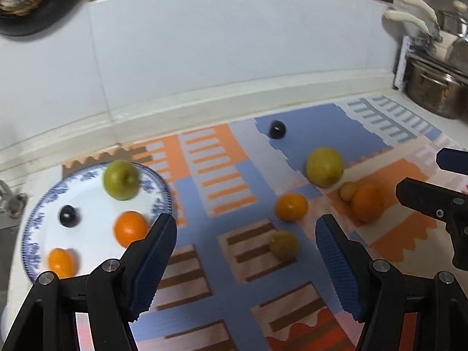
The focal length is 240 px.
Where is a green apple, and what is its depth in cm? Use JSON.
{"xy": [121, 180], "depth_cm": 26.3}
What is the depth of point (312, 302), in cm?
18.3
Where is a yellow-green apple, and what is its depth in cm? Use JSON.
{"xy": [324, 166], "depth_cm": 28.0}
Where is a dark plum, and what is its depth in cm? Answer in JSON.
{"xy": [69, 215], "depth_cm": 23.3}
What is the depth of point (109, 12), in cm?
27.5
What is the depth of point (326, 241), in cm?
9.8
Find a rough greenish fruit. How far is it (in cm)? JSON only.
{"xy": [284, 244], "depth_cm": 21.4}
